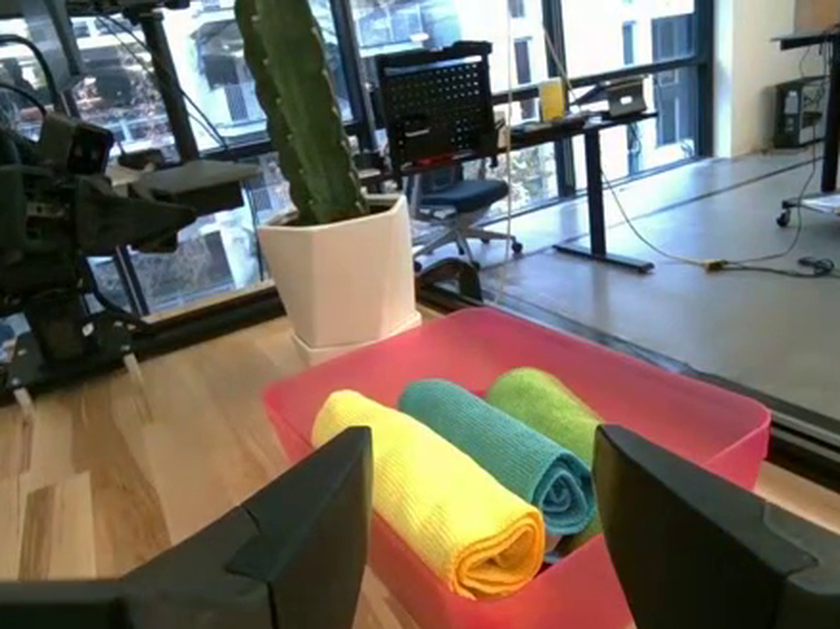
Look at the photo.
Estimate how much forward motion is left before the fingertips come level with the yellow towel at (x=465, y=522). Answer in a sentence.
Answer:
The remaining forward travel before the fingers are even with the yellow towel at (x=465, y=522) is 4.4 in.
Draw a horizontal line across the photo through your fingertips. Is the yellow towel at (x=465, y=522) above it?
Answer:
No.
